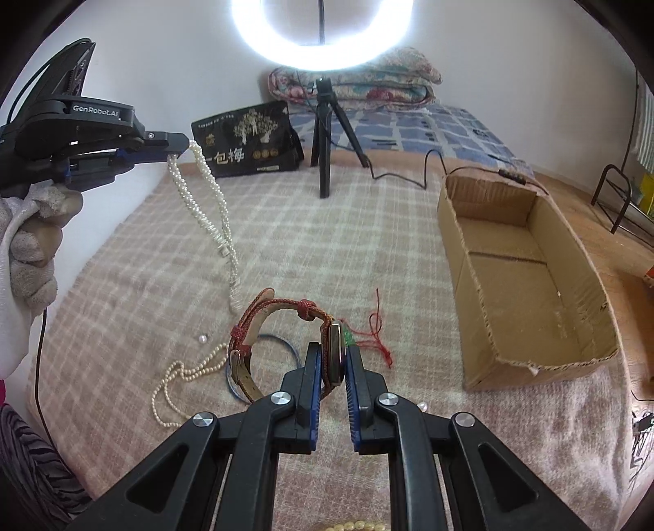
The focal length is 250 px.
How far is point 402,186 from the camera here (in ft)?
1.28

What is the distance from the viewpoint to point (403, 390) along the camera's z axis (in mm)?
186

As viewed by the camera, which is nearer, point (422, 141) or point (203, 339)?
point (203, 339)

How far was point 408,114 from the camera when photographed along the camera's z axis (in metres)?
0.83

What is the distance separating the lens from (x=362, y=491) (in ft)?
0.45

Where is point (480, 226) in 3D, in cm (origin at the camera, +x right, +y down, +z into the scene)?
(21.1, -8.0, 29.9)

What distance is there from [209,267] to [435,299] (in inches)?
10.80

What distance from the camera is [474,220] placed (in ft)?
1.01

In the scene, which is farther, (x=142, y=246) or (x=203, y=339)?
(x=142, y=246)

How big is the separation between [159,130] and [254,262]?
57.3cm

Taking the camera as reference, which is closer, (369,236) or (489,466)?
(489,466)

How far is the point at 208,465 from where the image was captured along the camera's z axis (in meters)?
0.05

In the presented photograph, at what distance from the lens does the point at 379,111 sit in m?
0.86

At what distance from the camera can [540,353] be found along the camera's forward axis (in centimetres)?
17.4

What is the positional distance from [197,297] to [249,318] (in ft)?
0.63

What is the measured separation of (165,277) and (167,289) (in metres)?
0.03

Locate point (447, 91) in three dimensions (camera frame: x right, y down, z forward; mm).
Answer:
(706, -1144, 1042)

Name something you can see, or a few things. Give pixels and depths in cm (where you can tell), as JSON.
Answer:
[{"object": "black tripod", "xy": [325, 135], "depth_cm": 35.2}, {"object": "plaid blanket", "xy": [327, 253], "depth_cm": 29.7}, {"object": "necklace", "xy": [221, 229]}, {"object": "thin pearl string", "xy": [182, 373]}, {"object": "red strap", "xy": [282, 323], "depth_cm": 23.9}, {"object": "blue bangle", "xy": [286, 343]}]
